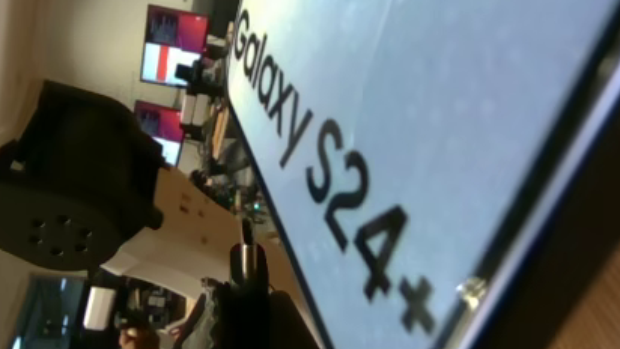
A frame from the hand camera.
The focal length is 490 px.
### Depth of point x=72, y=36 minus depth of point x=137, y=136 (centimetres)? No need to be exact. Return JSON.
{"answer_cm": 293}

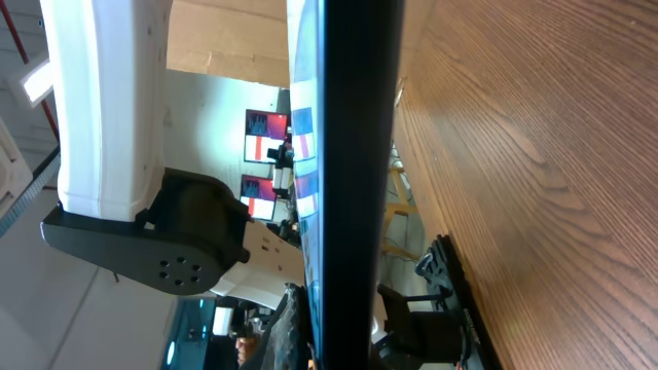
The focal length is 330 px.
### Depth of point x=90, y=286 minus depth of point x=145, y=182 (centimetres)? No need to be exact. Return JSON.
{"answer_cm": 345}

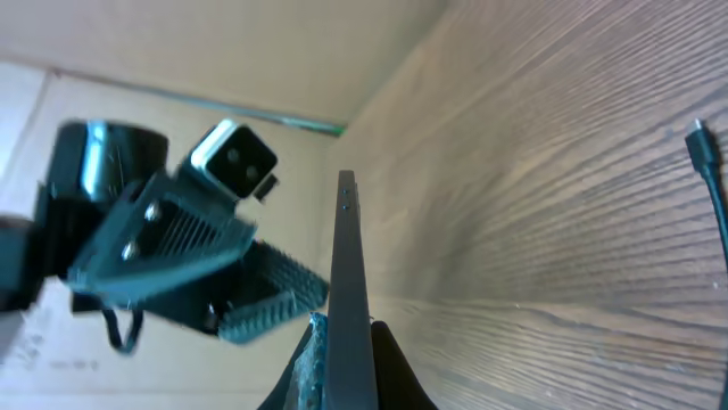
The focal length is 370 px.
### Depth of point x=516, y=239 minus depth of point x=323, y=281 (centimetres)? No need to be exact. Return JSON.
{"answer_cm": 10}

